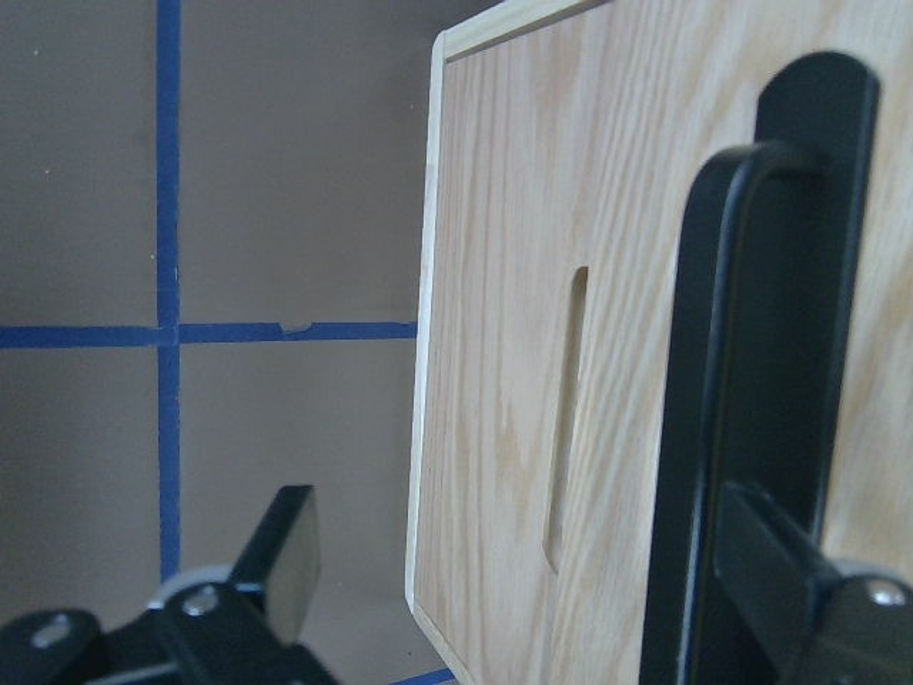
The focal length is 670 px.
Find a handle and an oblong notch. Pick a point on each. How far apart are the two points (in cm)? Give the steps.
Handle: at (742, 358), depth ≈ 14.0 cm
Oblong notch: at (564, 415), depth ≈ 25.0 cm
Gap in the image plane ≈ 3.3 cm
Depth gap = 25.0 − 14.0 = 11.0 cm
Total distance = √(gap in the image plane² + depth gap²) = √(3.3² + 11.0²) = 11.5 cm
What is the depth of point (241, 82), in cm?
31.4
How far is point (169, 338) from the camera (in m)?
0.324
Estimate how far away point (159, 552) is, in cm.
34.4
